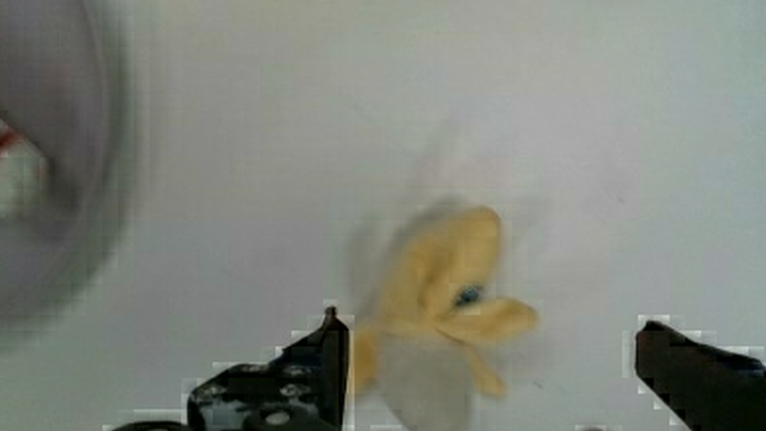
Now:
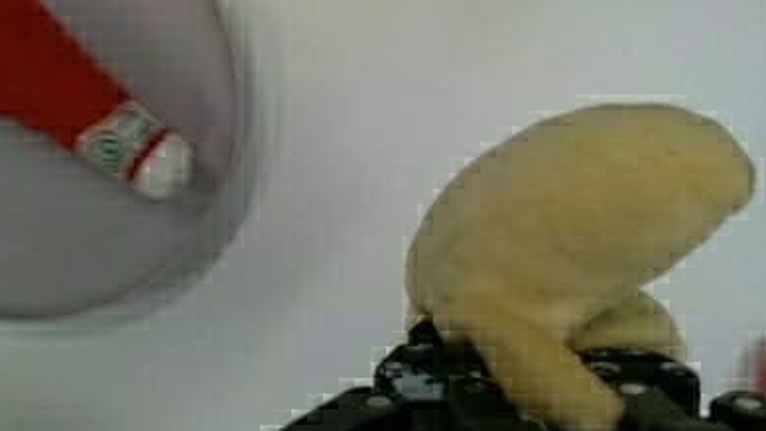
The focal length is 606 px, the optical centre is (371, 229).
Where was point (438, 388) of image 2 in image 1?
on the gripper
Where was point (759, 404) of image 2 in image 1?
on the gripper
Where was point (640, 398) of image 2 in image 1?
on the gripper
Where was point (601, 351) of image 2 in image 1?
on the gripper
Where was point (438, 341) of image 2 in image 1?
on the gripper
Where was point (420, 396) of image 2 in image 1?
on the gripper
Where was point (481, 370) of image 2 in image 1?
on the gripper
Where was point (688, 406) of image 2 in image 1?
on the gripper
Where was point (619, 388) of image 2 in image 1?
on the gripper
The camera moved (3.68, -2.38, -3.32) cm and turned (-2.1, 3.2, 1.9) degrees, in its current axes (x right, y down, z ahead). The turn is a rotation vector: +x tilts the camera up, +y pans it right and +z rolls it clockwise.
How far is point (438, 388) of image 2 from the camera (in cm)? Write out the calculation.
Same point in image 1: it moves with the camera, so can't triangulate
Estimated depth ≈ 11.4 cm
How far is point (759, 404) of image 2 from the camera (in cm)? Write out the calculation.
Same point in image 1: it moves with the camera, so can't triangulate
Estimated depth ≈ 11.1 cm
